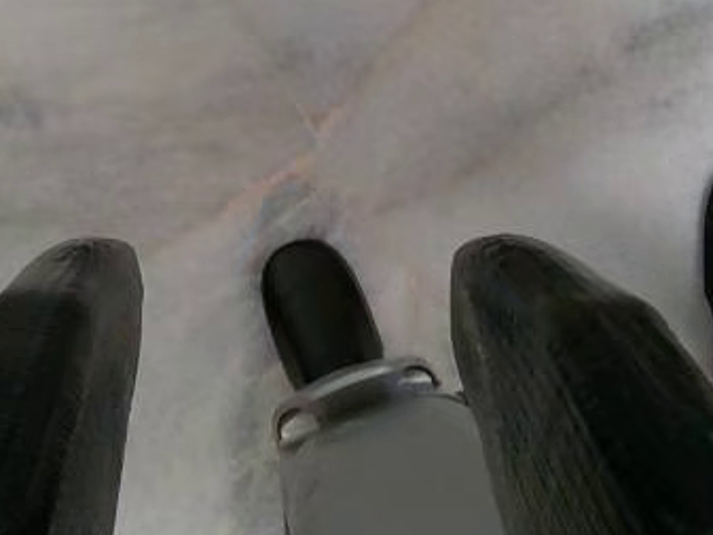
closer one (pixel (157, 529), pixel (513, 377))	pixel (513, 377)
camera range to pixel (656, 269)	65 cm
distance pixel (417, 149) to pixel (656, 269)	19 cm
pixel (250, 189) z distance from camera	63 cm
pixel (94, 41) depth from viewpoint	62 cm
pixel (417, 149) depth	63 cm
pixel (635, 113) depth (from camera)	64 cm
